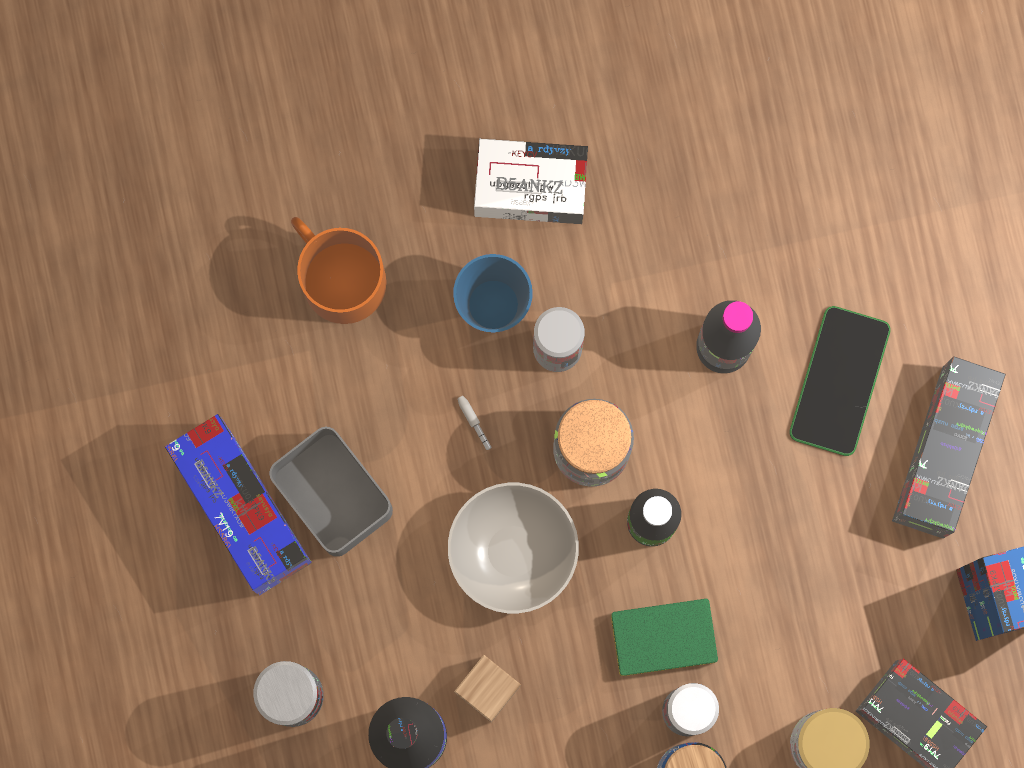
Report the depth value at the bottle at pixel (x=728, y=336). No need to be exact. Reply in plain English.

About 3.3 meters from the camera.

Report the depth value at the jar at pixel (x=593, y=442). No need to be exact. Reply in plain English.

About 3.4 meters from the camera.

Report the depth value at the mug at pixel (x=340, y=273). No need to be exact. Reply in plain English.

About 3.5 meters from the camera.

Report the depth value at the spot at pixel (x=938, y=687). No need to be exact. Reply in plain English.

About 3.4 meters from the camera.

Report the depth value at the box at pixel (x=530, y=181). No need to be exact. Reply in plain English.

About 3.5 meters from the camera.

